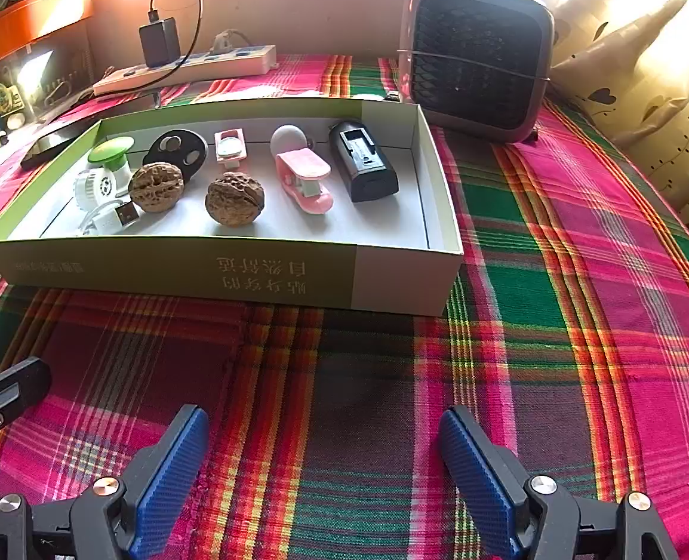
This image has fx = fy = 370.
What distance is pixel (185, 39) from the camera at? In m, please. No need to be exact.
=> 0.48
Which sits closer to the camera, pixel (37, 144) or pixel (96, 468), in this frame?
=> pixel (96, 468)
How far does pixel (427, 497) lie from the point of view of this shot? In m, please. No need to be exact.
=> 0.10
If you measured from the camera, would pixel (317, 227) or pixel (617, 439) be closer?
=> pixel (617, 439)
